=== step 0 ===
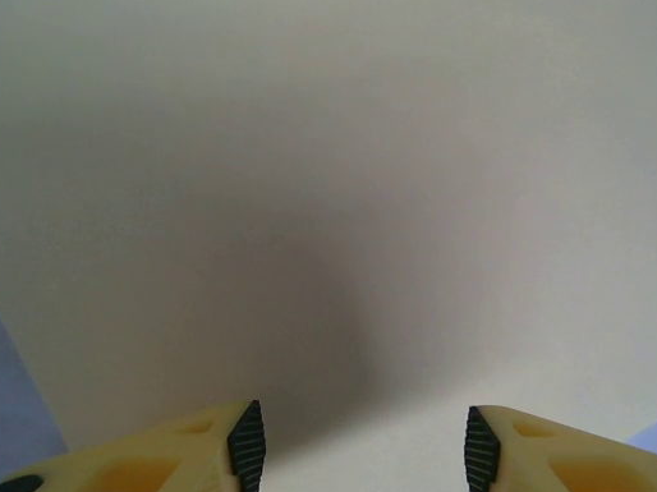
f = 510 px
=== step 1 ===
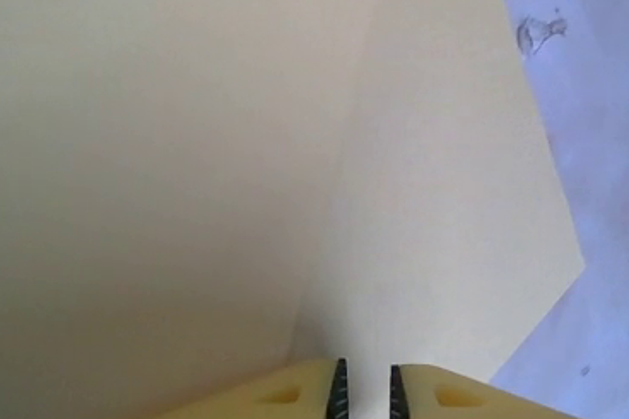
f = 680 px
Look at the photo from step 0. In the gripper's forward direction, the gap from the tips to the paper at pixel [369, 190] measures 2.8 cm.
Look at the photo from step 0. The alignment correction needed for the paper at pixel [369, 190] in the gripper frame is 0.1 cm right and 3.7 cm up.
